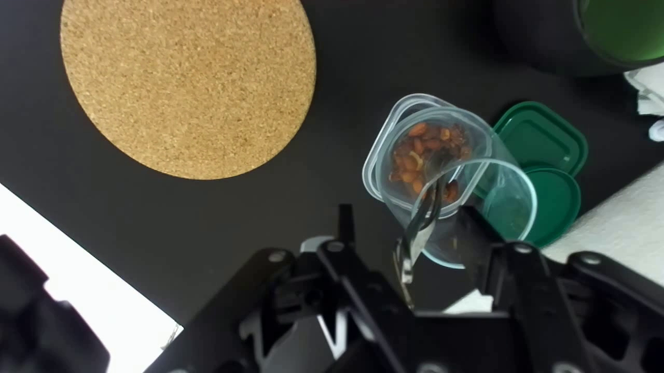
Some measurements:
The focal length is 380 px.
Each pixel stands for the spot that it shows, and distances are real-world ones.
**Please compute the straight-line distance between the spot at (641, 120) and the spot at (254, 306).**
Approx. 378mm.

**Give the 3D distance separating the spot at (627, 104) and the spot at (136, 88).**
Approx. 397mm.

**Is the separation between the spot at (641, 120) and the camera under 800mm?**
Yep.

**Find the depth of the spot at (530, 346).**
Approx. 76mm.

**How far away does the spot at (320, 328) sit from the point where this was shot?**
Approx. 387mm.

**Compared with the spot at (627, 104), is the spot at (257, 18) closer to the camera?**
Yep.

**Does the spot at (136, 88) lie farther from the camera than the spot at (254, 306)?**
Yep.

